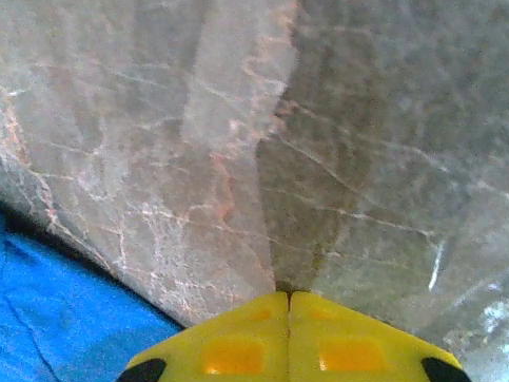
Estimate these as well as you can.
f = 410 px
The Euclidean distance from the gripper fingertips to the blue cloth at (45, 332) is 10 centimeters.
